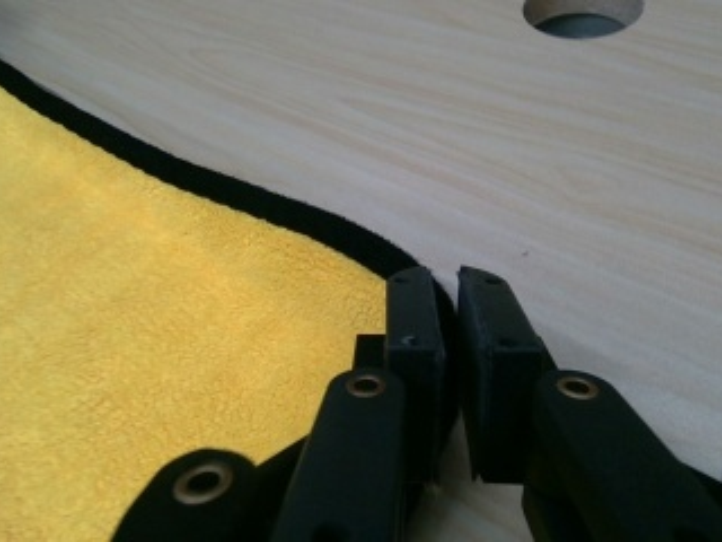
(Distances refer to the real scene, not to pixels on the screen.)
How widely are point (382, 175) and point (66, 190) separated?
0.134 metres

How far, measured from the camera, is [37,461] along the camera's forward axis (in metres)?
0.143

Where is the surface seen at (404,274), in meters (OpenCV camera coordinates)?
(0.010, 0.001, 0.109)

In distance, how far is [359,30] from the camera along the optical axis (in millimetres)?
231

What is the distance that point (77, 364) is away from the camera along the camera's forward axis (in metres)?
0.160

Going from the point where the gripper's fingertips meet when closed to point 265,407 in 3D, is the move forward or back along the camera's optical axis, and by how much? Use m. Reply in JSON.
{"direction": "forward", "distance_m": 0.026}

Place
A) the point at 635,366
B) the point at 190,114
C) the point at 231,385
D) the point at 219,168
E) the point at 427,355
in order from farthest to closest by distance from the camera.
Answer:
the point at 190,114
the point at 219,168
the point at 231,385
the point at 635,366
the point at 427,355

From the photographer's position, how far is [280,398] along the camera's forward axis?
0.138 meters

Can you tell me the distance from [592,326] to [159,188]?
164 millimetres

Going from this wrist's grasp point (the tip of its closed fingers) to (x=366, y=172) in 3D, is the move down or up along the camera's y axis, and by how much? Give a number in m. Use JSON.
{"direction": "up", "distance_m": 0.042}

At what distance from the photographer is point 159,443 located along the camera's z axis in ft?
0.452

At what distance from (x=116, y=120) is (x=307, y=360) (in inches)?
6.37

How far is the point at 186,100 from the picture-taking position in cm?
22.9

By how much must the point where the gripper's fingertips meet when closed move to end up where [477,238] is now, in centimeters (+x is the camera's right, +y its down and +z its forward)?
(2.0, -1.7, 4.1)

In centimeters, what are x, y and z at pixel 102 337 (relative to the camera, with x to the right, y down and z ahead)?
(-8.3, 2.2, 16.4)

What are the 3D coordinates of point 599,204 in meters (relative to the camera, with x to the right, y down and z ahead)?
(0.075, -0.021, 0.149)

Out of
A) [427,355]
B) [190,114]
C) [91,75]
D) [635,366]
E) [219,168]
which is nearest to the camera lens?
[427,355]

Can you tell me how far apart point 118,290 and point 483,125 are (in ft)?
0.468

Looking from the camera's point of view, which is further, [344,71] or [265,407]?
[344,71]

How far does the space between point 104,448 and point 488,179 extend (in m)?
0.142

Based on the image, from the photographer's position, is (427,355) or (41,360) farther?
(41,360)

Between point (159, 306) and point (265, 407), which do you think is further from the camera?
point (159, 306)

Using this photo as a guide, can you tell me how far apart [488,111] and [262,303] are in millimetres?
109

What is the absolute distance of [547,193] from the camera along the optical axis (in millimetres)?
156

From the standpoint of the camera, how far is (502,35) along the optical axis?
20.6 centimetres

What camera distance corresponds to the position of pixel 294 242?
0.550 feet

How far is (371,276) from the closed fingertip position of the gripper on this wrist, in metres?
0.041
